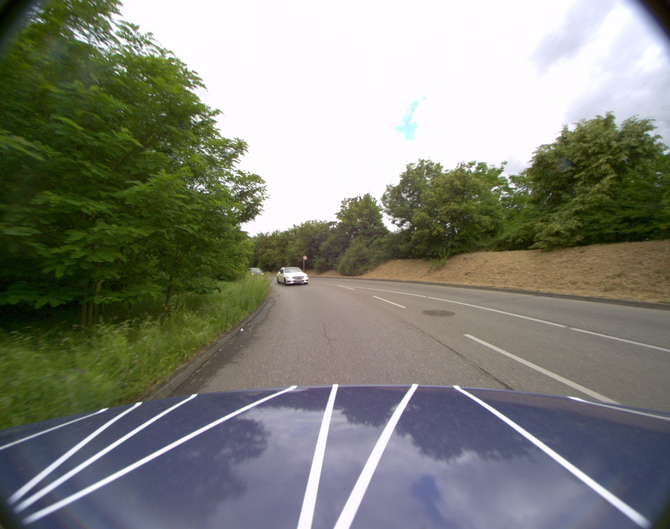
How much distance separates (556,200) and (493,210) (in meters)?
3.66

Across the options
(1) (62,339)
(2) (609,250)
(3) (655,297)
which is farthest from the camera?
(2) (609,250)

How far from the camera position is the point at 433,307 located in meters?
8.08

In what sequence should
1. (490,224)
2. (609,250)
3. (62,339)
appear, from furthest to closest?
(490,224) → (609,250) → (62,339)

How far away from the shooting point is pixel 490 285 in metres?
12.2

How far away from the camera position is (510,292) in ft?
31.9

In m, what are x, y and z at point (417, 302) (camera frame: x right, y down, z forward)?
(3.14, 1.37, 9.10)

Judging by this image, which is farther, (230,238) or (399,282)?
(399,282)

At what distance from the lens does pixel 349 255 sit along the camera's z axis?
82.1 ft

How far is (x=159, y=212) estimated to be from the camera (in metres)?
3.47

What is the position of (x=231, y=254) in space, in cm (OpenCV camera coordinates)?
(-597, -74, 1337)

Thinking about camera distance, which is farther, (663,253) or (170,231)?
(663,253)

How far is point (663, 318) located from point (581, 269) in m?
5.01

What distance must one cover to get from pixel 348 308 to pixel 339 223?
26.3m

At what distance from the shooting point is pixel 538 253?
41.1 ft

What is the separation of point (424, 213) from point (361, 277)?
739 centimetres

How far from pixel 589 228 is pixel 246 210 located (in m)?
15.4

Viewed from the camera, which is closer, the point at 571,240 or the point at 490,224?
the point at 571,240

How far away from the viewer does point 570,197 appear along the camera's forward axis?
12.6 metres

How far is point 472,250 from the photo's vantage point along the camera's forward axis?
677 inches

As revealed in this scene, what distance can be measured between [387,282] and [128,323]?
1469 centimetres

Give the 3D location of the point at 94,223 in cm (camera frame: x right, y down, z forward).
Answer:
(-356, -64, 347)

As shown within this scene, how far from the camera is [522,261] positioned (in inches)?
493
